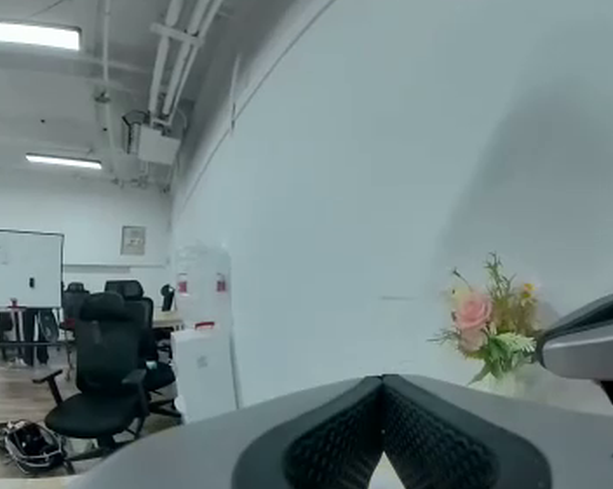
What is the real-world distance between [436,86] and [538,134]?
0.813ft

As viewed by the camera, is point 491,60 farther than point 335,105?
No

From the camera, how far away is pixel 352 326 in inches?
24.00

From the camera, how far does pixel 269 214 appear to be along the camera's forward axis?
3.585 feet

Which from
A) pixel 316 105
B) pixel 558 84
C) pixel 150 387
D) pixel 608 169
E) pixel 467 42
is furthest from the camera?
pixel 150 387

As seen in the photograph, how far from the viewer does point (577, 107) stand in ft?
0.750

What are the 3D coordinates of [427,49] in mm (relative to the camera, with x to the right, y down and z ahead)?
(247, -445, 472)

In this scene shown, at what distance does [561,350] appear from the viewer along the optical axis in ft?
0.317

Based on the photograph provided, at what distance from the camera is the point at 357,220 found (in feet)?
2.052

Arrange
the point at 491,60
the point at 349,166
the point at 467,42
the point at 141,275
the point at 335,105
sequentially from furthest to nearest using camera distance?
1. the point at 141,275
2. the point at 335,105
3. the point at 349,166
4. the point at 467,42
5. the point at 491,60

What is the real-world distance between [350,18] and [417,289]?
905mm

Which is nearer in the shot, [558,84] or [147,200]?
[558,84]

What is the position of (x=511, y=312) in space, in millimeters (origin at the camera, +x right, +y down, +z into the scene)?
(215, 74, 221)

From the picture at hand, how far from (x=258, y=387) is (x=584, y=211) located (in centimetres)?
127.5

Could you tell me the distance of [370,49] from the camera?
2.095ft

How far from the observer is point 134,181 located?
514.6 cm

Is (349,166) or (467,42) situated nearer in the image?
(467,42)

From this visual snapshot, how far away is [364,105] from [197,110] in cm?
330.3

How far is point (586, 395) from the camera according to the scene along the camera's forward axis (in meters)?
0.194

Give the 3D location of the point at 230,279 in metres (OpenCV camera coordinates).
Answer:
(-0.427, 0.192, 1.496)

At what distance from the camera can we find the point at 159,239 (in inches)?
213.83

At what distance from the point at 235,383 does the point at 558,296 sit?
5.066 ft

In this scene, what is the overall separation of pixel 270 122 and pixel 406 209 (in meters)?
0.924
